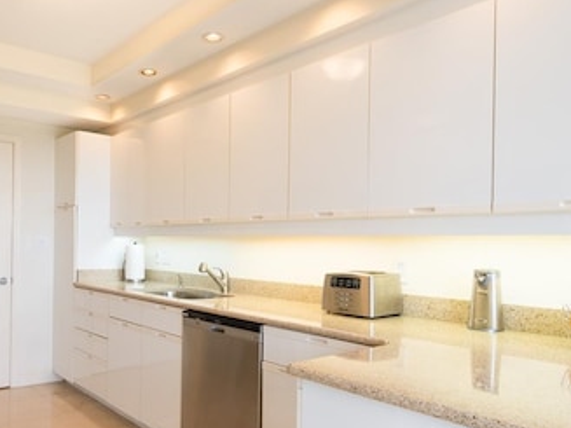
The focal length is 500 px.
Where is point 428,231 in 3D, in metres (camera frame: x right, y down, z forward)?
(0.58, 0.08, 2.21)

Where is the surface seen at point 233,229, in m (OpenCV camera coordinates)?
(-0.34, 0.10, 3.08)

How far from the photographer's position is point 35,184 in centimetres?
418

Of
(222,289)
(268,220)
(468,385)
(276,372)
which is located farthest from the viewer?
(222,289)

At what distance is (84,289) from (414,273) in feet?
8.35

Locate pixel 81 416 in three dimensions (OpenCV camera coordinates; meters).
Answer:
(-1.50, 1.48, 3.43)

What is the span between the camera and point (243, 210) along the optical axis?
297cm

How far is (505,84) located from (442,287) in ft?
3.15

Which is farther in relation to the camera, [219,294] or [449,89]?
[219,294]

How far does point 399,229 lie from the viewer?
2.31m

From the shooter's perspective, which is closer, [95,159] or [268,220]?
[268,220]

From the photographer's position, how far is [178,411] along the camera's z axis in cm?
286

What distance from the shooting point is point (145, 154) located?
12.5ft

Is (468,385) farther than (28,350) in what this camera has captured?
No

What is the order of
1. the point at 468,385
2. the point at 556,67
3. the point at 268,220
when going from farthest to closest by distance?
the point at 268,220 > the point at 556,67 > the point at 468,385

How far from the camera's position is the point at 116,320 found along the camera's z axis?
342cm

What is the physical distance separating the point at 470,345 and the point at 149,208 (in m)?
2.55

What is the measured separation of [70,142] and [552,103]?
350 centimetres

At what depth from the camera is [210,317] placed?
8.77 feet

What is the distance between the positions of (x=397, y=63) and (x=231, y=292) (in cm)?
190

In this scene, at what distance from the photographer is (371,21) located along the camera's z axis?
2413 millimetres

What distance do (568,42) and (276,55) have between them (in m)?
1.36

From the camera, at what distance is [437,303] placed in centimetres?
249
